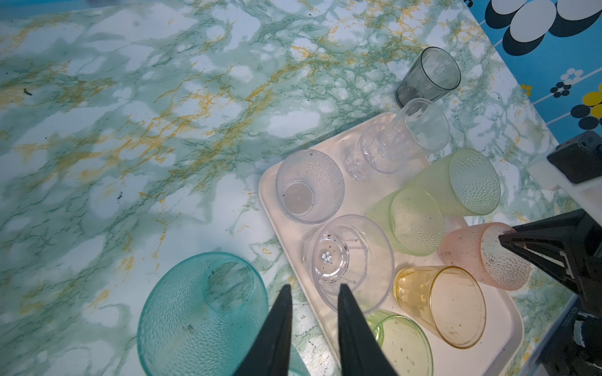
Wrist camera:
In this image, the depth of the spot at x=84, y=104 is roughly 25.5 cm.
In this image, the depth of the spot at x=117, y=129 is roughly 25.8 cm.
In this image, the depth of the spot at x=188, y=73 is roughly 29.9 cm.
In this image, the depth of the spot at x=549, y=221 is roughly 23.2 cm.
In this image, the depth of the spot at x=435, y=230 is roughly 24.1 cm.
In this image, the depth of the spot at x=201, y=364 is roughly 15.8 cm.
